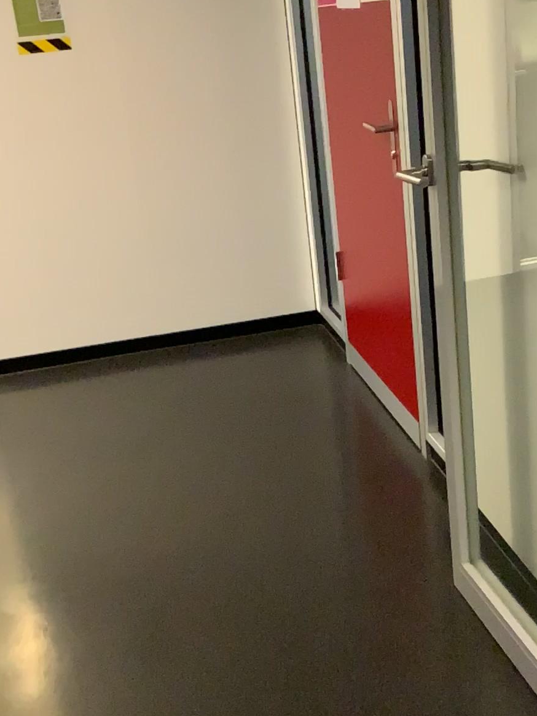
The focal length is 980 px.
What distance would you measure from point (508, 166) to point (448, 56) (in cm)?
27

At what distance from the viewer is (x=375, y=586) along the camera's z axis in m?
2.49

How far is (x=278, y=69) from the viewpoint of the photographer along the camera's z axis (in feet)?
13.9

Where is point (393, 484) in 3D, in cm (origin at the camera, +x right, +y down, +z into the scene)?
(38, 38, 298)

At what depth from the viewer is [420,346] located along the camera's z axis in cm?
295

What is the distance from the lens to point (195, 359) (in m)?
4.31

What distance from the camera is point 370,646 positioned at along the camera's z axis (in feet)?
7.42

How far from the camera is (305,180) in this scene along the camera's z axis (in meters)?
4.33

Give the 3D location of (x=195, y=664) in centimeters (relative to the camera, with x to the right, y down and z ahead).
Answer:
(-16, 69, 227)

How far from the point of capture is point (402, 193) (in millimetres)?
2820

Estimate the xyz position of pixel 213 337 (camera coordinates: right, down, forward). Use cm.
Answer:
(-25, -10, 451)

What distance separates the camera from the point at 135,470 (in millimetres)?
3309

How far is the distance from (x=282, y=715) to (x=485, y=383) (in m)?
0.93

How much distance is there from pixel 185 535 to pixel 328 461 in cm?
57

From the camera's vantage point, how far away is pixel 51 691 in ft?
7.35
